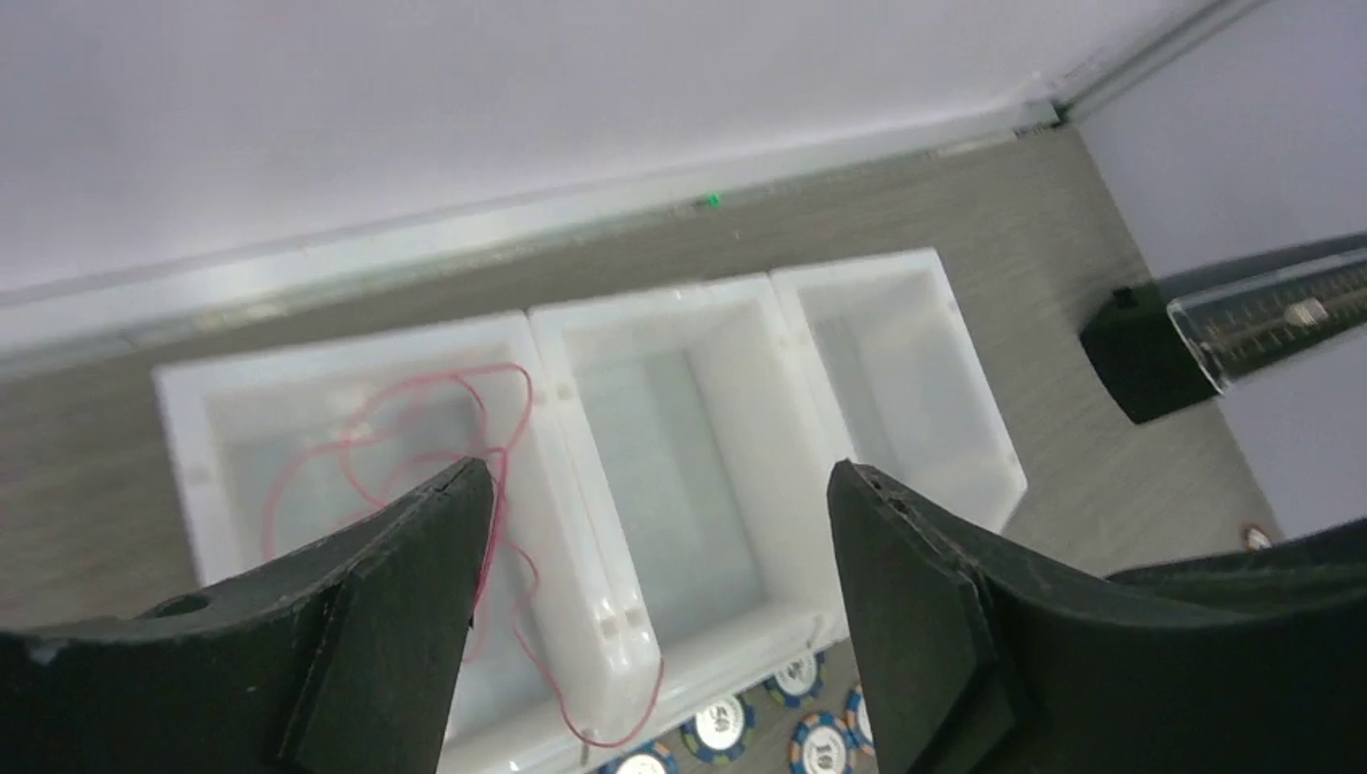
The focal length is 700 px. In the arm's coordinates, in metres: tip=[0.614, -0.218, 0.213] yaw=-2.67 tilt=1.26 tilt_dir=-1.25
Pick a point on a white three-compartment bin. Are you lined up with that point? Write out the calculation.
White three-compartment bin: at (258, 407)
Where the gripper would land if lowered vertically: (480, 563)
Gap right in the image ≈ -0.091 m
Gap up in the image ≈ 0.041 m
Image right, in the arm's axes = (cos(yaw), sin(yaw)) = (cos(-2.67), sin(-2.67)) = (-0.891, -0.454)
Image up, in the arm's axes = (-sin(yaw), cos(yaw)) = (0.454, -0.891)
Move = gap right * image right + gap up * image up = -0.091 * (-0.891, -0.454) + 0.041 * (0.454, -0.891) = (0.100, 0.005) m
New position = tip + move = (0.614, -0.218) + (0.100, 0.005) = (0.714, -0.213) m
Length of the move = sqrt(0.100^2 + 0.005^2) = 0.100 m
Lined up (within 0.02 m)? 0.100 >= 0.02, so no
